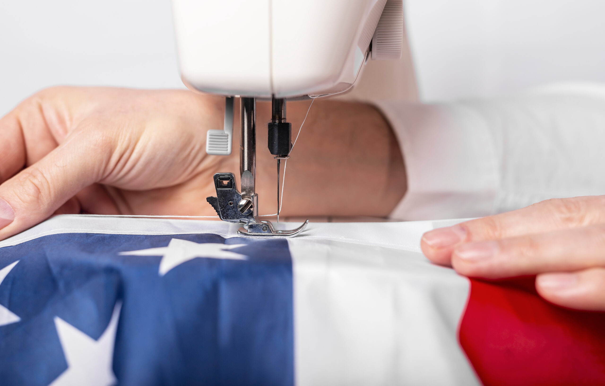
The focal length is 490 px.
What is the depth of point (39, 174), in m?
0.218
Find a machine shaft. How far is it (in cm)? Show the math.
Location: (248, 147)
Edges: (248, 98), (248, 198)
Size in pixels = 198 - 98 = 100 px
Actual size: about 4.2 cm
Depth = focal length * actual size / size in pixels = 490 * 4.2 / 100 = 20.6 cm
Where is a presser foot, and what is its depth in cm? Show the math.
Location: (243, 209)
Edges: (214, 185), (289, 236)
Size in pixels = sqrt((289 - 214)^2 + (236 - 185)^2) = 91 px
Actual size: about 3.9 cm
Depth = focal length * actual size / size in pixels = 490 * 3.9 / 91 = 21.0 cm
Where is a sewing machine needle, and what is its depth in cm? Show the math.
Location: (278, 189)
Edges: (278, 158), (278, 223)
Size in pixels = 223 - 158 = 65 px
Actual size: about 2.8 cm
Depth = focal length * actual size / size in pixels = 490 * 2.8 / 65 = 21.1 cm
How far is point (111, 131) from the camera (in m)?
0.244
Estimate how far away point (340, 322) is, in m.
0.151
